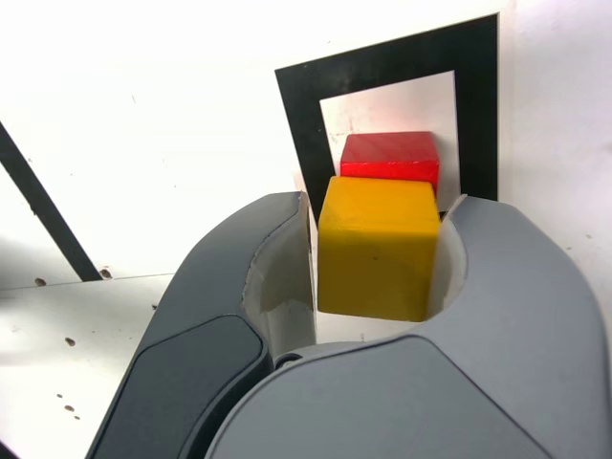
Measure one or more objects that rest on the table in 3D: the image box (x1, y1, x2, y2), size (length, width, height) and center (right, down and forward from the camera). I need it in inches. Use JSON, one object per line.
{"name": "red block", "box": [340, 132, 439, 192], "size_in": [1.5, 0.4, 1.7], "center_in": [1.4, -1.4, 6.5]}

